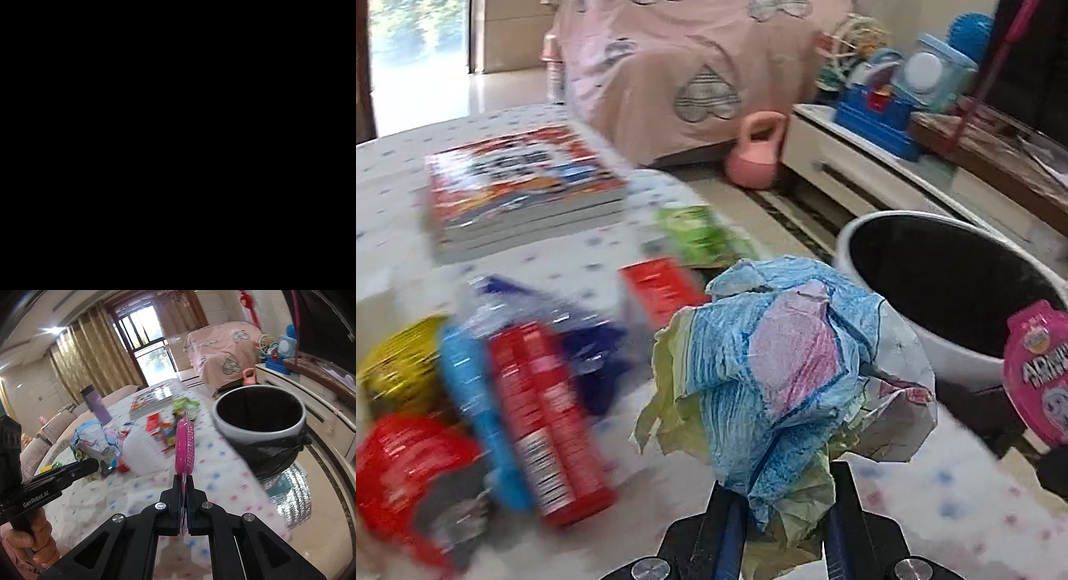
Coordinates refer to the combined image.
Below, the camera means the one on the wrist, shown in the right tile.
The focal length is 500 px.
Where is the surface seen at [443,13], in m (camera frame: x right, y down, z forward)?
(-1.908, -1.952, 2.693)

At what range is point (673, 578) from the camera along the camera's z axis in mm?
68

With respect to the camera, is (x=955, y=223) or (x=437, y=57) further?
(x=437, y=57)

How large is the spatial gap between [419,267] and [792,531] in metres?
0.352

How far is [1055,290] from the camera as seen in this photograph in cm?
34.4

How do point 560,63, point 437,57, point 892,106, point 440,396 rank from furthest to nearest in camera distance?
point 437,57, point 560,63, point 892,106, point 440,396

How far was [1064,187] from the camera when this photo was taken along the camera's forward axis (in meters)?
0.846

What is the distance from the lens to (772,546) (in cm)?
9.5

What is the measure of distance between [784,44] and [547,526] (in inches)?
59.92

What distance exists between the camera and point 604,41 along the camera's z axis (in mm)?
1511

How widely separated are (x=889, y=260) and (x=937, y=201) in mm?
733

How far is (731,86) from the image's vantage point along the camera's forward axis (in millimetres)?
1446

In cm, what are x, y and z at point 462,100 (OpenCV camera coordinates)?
(-153.0, -117.4, 259.9)

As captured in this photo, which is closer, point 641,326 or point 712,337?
point 712,337

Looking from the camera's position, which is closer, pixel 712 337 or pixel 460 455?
pixel 712 337

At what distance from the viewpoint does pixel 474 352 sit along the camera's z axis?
21.8cm

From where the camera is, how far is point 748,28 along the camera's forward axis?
138.6 cm

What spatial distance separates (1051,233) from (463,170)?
101.0 cm

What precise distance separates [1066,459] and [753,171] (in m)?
1.503

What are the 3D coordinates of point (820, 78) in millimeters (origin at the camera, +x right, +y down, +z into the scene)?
(323, -682, 1464)

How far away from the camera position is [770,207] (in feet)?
5.081

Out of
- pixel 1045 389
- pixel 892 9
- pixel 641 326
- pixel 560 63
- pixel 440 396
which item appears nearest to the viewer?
pixel 1045 389
